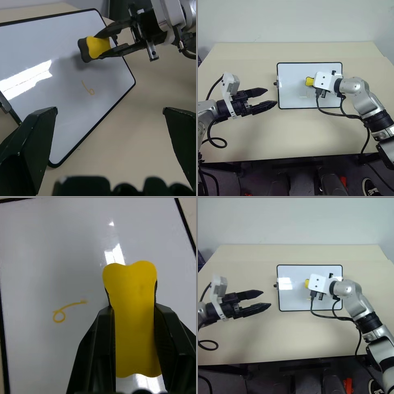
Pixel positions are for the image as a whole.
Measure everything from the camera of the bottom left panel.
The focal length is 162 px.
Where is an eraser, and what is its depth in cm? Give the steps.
Pixel: (134, 316)
Edges: (129, 265), (134, 373)
Size in pixels = sqrt((134 - 129)**2 + (373 - 265)**2) = 108 px
True size ~ 6.3 cm
Distance from the camera = focal length * true size / size in pixels = 162 * 6.3 / 108 = 9.5 cm
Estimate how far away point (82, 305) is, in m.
0.151
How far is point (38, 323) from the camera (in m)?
0.144
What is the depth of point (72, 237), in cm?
16.3
